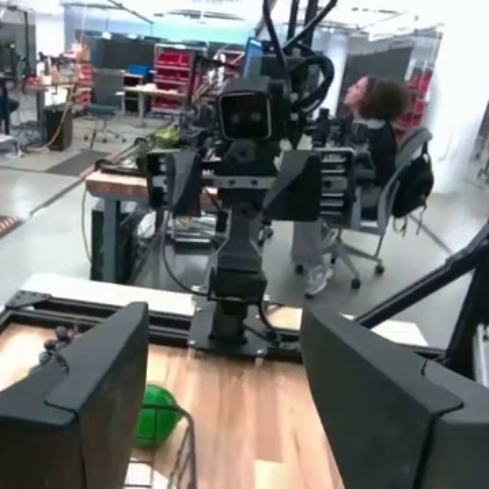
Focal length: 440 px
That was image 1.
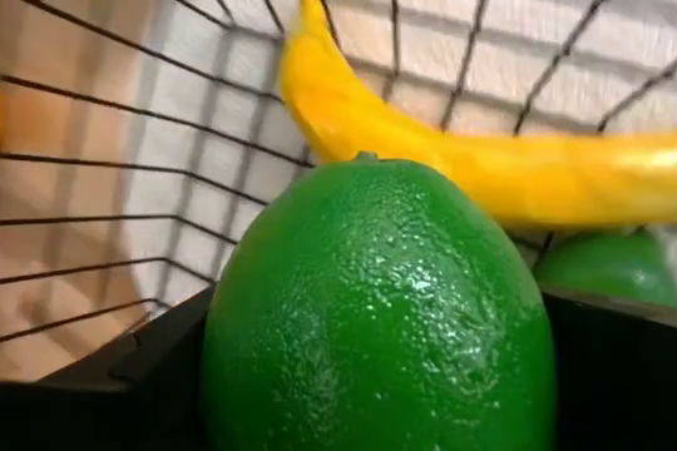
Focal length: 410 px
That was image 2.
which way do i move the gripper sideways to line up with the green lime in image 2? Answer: Right.
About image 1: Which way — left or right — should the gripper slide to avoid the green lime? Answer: Right.
